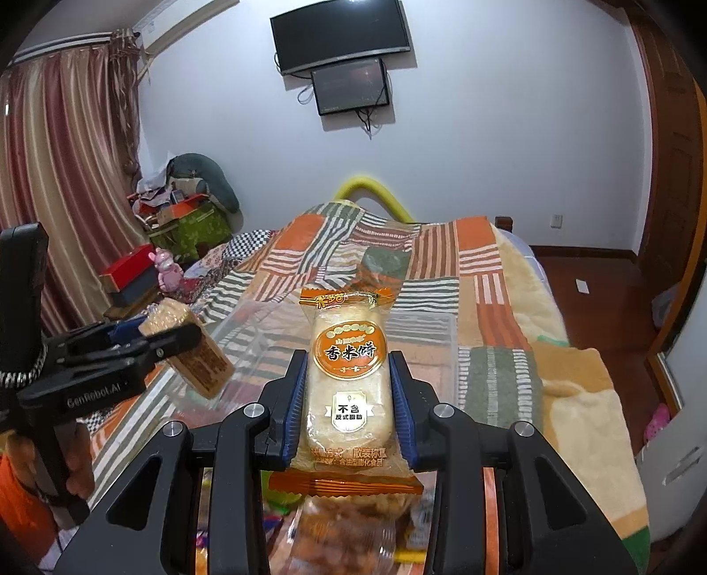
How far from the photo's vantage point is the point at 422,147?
1321 mm

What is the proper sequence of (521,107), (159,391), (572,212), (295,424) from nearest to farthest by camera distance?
1. (295,424)
2. (159,391)
3. (521,107)
4. (572,212)

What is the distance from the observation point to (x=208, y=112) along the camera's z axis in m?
1.38

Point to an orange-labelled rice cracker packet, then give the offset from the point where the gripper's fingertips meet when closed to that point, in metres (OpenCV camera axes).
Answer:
(349,381), offset (0.001, -0.004, -0.030)

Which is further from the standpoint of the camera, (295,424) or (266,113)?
(266,113)

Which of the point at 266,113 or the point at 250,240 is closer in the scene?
the point at 250,240

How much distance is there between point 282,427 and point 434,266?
59.3 cm

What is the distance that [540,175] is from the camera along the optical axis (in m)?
1.21

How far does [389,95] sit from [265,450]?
1577 mm

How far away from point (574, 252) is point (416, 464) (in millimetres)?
2060

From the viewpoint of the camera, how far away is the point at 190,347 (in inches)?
6.37

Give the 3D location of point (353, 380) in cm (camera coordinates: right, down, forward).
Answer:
(0.3, 3.2, 10.0)

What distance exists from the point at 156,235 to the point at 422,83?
6.048 feet

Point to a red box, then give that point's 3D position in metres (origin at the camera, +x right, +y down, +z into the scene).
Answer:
(128,274), at (-0.936, -0.083, 0.909)

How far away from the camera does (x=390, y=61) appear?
1.05 m

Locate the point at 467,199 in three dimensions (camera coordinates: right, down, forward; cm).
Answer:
(72.1, -56.0, 143.2)

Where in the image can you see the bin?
(424, 327)

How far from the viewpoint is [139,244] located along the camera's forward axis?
1.47 metres

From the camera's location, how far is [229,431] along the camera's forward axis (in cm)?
6.7

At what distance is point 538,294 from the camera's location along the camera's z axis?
0.44m
